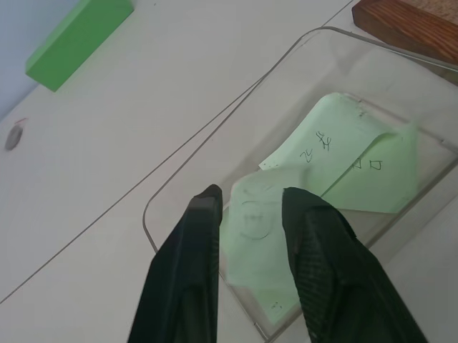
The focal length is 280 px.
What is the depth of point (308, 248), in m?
0.071
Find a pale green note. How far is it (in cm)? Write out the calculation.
Location: (381, 182)
Opposite edges: (362, 155), (408, 201)
Size in pixels = sqrt((408 - 362)**2 + (201 - 155)**2) = 65 px
Real size ~ 3.5 cm
Depth = focal length * real size / size in pixels = 280 * 3.5 / 65 = 15.1 cm
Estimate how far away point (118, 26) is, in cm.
45.2
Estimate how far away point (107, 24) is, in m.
0.444
